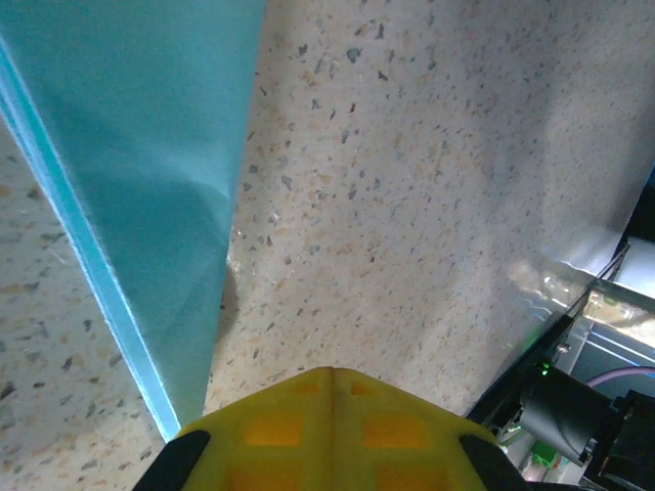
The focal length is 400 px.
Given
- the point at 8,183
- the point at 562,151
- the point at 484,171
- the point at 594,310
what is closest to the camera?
the point at 8,183

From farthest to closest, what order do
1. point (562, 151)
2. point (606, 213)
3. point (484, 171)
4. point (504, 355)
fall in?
point (606, 213)
point (504, 355)
point (562, 151)
point (484, 171)

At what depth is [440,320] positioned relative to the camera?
0.611 feet

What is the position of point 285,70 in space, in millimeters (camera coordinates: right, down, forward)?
(-9, -35, 80)

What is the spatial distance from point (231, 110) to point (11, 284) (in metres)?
0.047

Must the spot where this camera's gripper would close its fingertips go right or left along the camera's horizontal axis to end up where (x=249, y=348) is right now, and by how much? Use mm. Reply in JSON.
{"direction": "left", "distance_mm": 22}

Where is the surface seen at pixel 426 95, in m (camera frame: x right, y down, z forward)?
(0.028, -0.043, 0.114)

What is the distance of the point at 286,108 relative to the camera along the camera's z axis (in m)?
0.084

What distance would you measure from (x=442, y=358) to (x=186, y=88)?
0.606 feet

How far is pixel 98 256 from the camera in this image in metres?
0.068

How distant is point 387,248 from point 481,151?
56mm

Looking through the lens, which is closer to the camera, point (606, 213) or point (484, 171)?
point (484, 171)

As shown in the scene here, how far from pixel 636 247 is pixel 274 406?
0.627 m

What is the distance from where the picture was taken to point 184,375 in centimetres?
9.1

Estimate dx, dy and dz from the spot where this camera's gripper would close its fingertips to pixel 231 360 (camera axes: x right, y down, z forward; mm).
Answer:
(-26, -5, 8)

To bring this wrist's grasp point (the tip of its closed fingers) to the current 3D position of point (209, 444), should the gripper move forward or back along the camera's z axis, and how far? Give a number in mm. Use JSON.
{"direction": "back", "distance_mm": 32}

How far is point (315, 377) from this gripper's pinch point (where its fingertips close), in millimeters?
12

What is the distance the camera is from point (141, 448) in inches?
3.64

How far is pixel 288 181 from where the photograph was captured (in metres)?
0.092

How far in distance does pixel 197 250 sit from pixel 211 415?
32 mm

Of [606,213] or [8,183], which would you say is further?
[606,213]

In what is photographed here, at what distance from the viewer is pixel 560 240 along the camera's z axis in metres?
0.282

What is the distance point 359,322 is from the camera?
137 mm

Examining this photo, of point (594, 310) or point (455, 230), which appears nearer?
point (455, 230)

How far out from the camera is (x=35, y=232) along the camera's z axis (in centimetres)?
6.1

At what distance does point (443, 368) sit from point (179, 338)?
16.7 centimetres

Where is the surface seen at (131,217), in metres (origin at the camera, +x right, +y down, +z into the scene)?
(-0.034, -0.005, 0.069)
